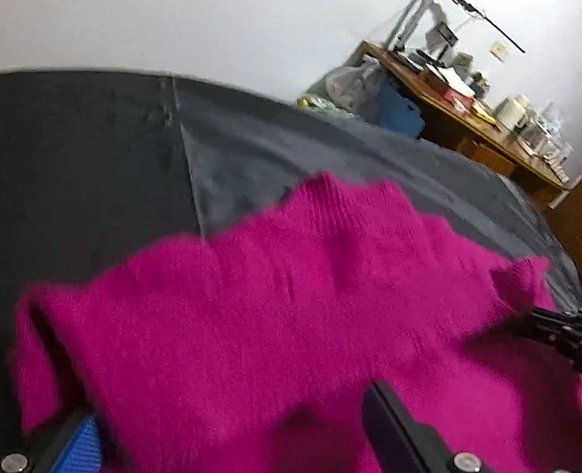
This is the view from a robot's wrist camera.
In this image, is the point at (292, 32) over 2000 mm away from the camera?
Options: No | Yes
No
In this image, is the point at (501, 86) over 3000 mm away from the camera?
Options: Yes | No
No
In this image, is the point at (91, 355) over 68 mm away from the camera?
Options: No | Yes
Yes
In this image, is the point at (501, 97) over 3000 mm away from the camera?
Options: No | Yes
No
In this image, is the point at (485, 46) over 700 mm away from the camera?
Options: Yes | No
Yes
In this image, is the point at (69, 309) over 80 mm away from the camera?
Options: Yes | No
Yes
